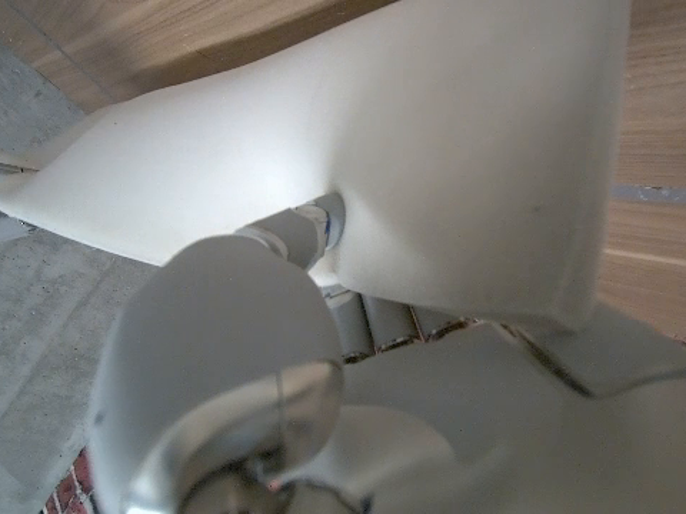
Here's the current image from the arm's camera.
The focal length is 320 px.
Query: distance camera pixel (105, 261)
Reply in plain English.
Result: The distance from the camera to pixel (105, 261) is 0.883 m.
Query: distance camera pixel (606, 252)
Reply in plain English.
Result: The distance from the camera to pixel (606, 252) is 0.357 m.
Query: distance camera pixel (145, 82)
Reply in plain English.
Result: The distance from the camera to pixel (145, 82) is 0.535 m.
